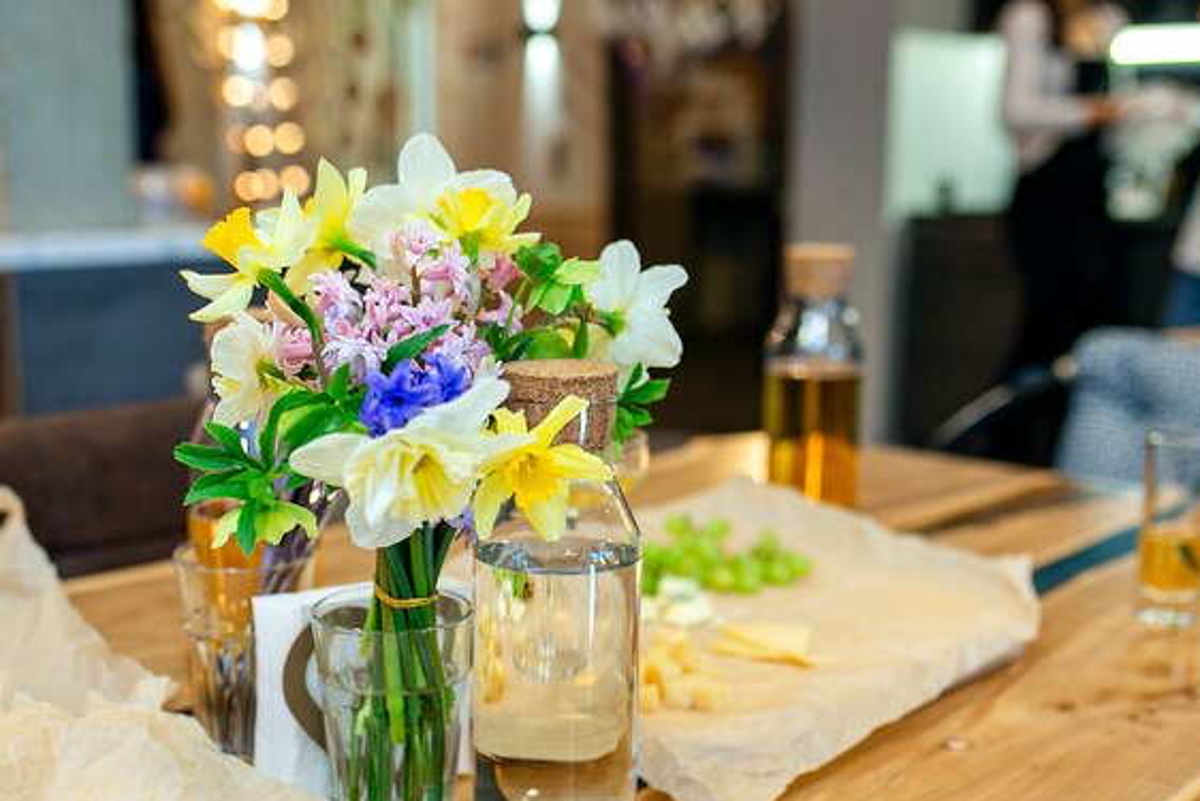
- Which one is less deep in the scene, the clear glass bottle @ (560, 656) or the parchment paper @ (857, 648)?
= clear glass bottle
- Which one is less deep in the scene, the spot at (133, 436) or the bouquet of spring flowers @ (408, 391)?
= bouquet of spring flowers @ (408, 391)
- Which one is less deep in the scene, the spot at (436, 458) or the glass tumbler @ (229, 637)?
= spot at (436, 458)
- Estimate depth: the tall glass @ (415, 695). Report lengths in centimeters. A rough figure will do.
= 112
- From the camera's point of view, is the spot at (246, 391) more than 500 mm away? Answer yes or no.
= Yes.
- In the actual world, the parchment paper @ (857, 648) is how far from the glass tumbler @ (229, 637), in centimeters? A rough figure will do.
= 38
